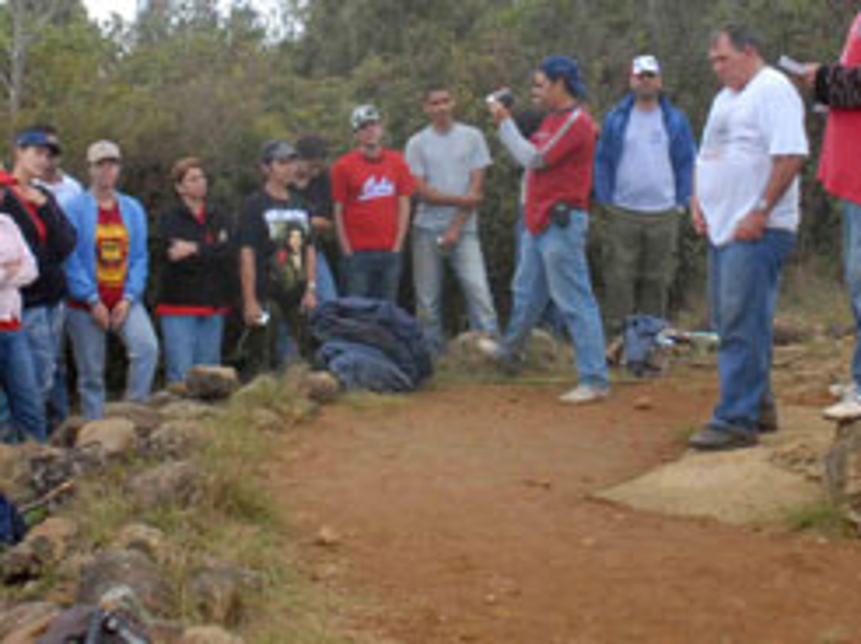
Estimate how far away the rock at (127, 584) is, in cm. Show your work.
Endpoints: (75, 585), (166, 585)
True span ≈ 27.1 cm
Span in pixels = 166 - 75 = 91 px
Focal length ≈ 1510 px
Depth = focal length × true span / span in pixels = 1510 × 27.1 / 91 = 449.7 cm
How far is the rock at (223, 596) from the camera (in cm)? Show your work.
Endpoints: (224, 563), (224, 626)
True span ≈ 18.8 cm
Span in pixels = 626 - 563 = 63 px
Depth = focal length × true span / span in pixels = 1510 × 18.8 / 63 = 450.6 cm
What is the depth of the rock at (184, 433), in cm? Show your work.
Endpoints: (148, 430), (211, 430)
True span ≈ 28.0 cm
Span in pixels = 211 - 148 = 63 px
Depth = focal length × true span / span in pixels = 1510 × 28.0 / 63 = 671.1 cm
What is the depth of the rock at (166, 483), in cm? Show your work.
Endpoints: (128, 486), (200, 480)
True span ≈ 27.5 cm
Span in pixels = √((200 - 128)² + (486 - 480)²) = 72 px
Depth = focal length × true span / span in pixels = 1510 × 27.5 / 72 = 576.7 cm
